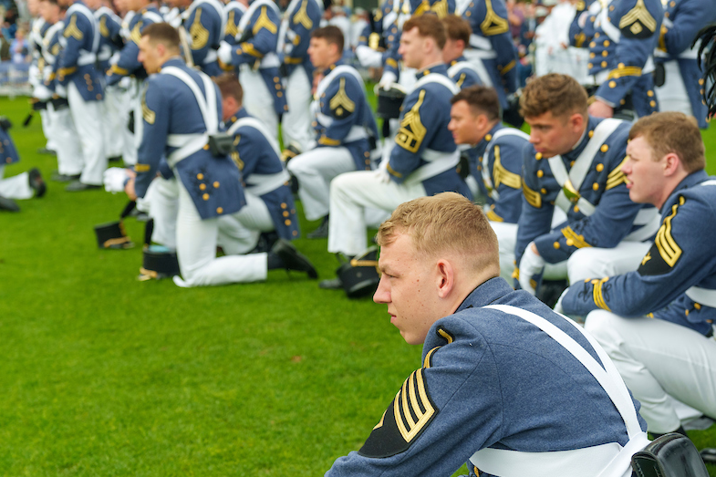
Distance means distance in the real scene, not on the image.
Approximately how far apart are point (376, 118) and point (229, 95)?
2169 millimetres

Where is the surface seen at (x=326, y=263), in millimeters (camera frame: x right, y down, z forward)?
(-234, 181, 6963)

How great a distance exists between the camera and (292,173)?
292 inches

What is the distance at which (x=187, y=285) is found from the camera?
255 inches

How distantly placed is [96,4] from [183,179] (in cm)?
583

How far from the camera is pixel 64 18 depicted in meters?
10.3

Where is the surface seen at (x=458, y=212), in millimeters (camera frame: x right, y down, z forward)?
(212, -55, 2006)

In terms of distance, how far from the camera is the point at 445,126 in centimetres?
590

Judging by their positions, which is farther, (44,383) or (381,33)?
(381,33)

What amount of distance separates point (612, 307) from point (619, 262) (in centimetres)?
91

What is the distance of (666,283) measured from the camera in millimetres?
3180

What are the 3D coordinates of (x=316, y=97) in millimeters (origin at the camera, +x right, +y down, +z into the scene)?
(-327, -1126, 7646)

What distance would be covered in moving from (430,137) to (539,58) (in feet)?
36.6

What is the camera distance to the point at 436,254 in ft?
6.60

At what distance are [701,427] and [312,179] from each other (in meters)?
4.19

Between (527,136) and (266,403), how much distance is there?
1929 mm

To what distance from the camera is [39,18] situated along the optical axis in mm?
12615

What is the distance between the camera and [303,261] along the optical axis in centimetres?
642

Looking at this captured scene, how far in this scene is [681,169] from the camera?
3.31m

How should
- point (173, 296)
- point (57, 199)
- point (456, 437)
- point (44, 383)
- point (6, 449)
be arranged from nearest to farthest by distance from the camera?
point (456, 437)
point (6, 449)
point (44, 383)
point (173, 296)
point (57, 199)

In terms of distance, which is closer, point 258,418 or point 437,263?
point 437,263

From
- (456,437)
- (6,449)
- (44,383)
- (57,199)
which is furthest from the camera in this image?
(57,199)

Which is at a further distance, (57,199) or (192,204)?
(57,199)
